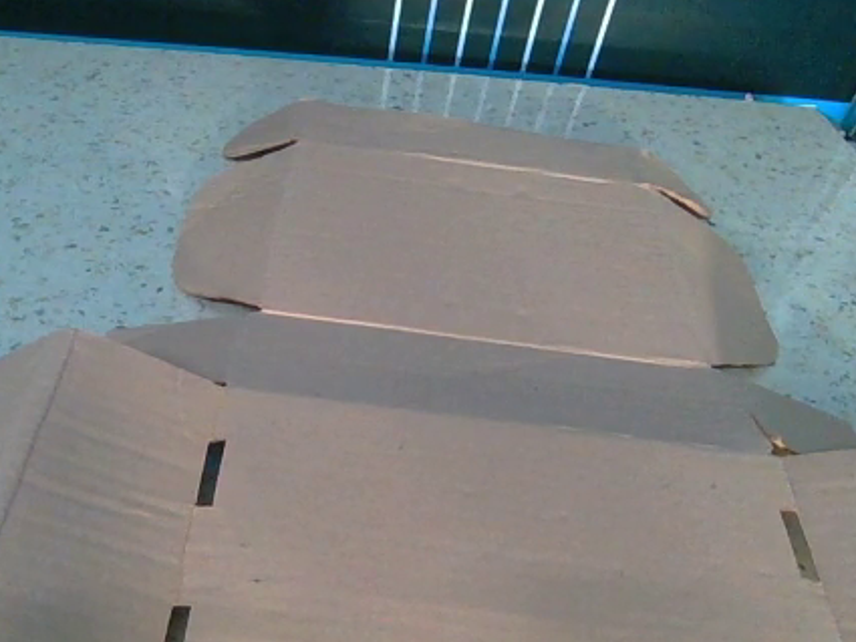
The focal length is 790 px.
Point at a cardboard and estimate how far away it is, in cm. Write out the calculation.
Location: (462, 248)
Edge pixels: (190, 211), (754, 288)
Span in pixels = sqrt((754 - 190)**2 + (288 - 211)**2) = 569 px
Real span ~ 21.1 cm
Distance = focal length * real span / span in pixels = 790 * 21.1 / 569 = 29.3 cm
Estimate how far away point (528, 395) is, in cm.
22.2
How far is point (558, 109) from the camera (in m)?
0.384
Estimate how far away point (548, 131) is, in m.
0.367
